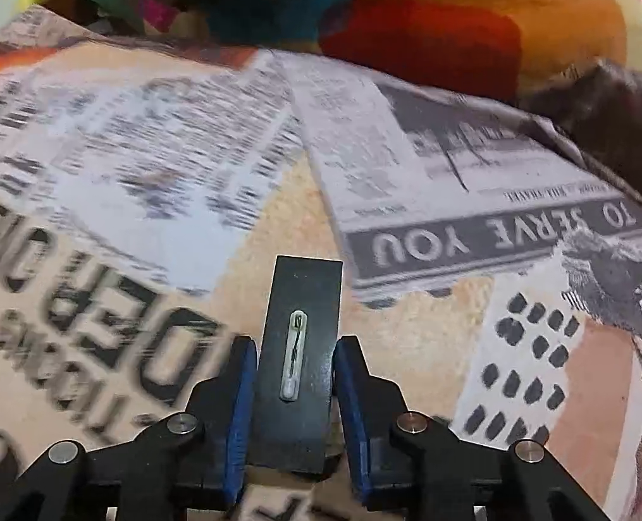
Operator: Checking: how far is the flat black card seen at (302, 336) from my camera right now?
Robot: Depth: 13.1 cm.
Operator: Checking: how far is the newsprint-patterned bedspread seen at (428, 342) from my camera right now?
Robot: Depth: 15.0 cm.
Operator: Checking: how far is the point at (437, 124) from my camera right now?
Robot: Depth: 21.0 cm.
